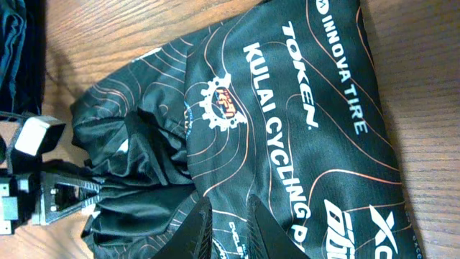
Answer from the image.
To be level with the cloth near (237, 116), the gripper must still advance 4.1 in.
